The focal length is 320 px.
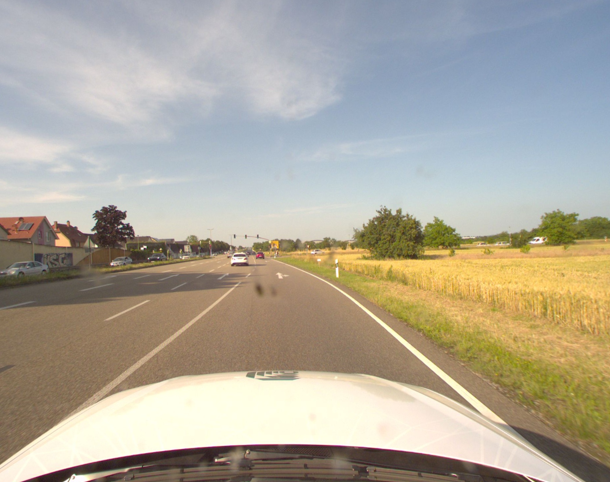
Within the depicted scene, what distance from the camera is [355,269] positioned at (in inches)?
905

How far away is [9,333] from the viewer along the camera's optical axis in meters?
5.50

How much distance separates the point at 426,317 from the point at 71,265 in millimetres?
43716

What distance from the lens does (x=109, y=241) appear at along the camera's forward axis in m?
58.6

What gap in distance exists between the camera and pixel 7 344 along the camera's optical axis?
476cm

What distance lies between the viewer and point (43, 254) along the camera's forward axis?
1254 inches

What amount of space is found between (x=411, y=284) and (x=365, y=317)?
7256 mm

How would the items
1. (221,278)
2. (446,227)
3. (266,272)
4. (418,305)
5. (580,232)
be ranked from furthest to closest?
(580,232)
(446,227)
(266,272)
(221,278)
(418,305)

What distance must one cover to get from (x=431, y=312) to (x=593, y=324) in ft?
8.93

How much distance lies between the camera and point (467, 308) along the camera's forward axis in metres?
8.67

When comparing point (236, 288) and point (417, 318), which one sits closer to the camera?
point (417, 318)

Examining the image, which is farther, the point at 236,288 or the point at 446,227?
the point at 446,227

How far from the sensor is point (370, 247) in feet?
113

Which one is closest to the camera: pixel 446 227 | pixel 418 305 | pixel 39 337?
pixel 39 337

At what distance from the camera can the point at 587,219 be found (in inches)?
3162

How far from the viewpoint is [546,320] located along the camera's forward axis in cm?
747

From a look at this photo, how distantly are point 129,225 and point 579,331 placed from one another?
68.1 m

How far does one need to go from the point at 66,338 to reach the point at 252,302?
5.08 meters

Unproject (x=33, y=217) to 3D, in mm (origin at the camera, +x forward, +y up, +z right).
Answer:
(60788, 4871, -56912)

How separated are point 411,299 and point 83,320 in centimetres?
885

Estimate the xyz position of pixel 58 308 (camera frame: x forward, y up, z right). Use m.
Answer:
(8.14, -1.86, -6.91)

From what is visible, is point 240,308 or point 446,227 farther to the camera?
point 446,227

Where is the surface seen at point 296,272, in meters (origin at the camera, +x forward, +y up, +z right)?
(22.89, -2.23, -0.78)
